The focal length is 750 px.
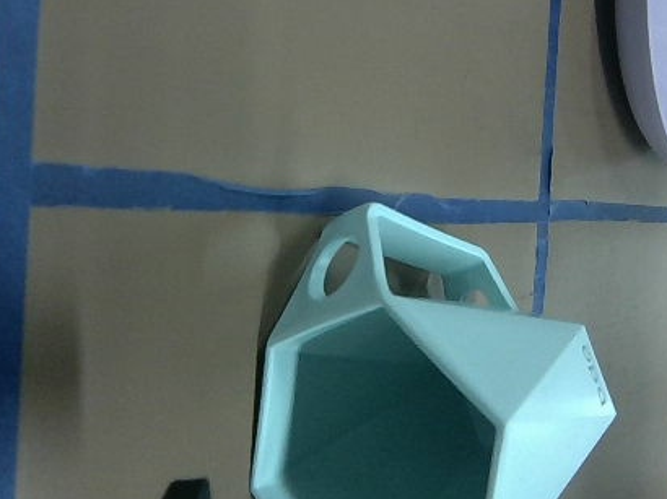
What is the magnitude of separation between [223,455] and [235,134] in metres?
0.09

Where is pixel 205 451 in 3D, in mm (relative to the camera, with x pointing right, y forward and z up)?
(-34, 209, -55)

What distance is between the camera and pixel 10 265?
16.6 centimetres

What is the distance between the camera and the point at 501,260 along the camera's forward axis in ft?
1.04

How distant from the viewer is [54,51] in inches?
6.63

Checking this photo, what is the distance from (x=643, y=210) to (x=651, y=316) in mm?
70

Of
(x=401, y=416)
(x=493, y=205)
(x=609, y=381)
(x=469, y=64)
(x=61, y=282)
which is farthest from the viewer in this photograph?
(x=609, y=381)

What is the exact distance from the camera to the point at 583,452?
0.23m

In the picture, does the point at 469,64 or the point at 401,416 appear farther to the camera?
the point at 469,64

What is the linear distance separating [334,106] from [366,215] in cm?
3.8

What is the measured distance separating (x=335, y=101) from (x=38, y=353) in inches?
4.50

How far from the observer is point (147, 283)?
0.19 m

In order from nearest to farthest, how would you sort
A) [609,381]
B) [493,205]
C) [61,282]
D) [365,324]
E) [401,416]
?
1. [61,282]
2. [365,324]
3. [401,416]
4. [493,205]
5. [609,381]

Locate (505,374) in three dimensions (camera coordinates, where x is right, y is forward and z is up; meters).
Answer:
(0.044, 0.193, -0.032)

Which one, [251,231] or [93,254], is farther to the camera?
[251,231]

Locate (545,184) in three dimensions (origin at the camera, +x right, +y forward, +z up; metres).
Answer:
(0.098, 0.342, 0.030)

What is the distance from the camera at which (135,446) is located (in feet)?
0.63

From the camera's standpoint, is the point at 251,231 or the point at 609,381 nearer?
the point at 251,231

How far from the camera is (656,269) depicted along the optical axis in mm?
456

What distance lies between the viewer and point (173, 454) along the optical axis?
201 millimetres

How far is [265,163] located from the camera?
216 mm

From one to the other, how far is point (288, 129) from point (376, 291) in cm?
5.8

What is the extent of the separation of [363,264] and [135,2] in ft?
0.29
